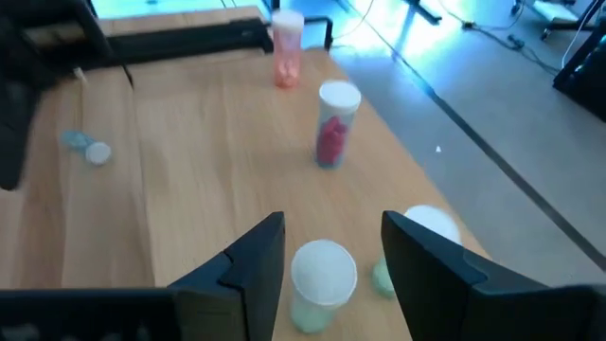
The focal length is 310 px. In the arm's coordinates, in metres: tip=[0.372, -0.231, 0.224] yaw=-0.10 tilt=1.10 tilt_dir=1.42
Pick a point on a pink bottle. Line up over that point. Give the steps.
Pink bottle: at (286, 47)
Where the gripper would land: (331, 248)
Gap right in the image: about -0.028 m
Gap up in the image: about 0.197 m
Image right, in the arm's axes = (cos(yaw), sin(yaw)) = (cos(-0.10), sin(-0.10)) = (0.995, -0.100)
Image up, in the arm's axes = (-sin(yaw), cos(yaw)) = (0.100, 0.995)
Move = gap right * image right + gap up * image up = -0.028 * (0.995, -0.100) + 0.197 * (0.100, 0.995) = (-0.008, 0.199) m
Target = tip + move = (0.372, -0.231) + (-0.008, 0.199) = (0.364, -0.032) m
Length of the move = sqrt((-0.008)^2 + 0.199^2) = 0.199 m
Lined up before moving (within 0.02 m)? 0.199 >= 0.02, so no
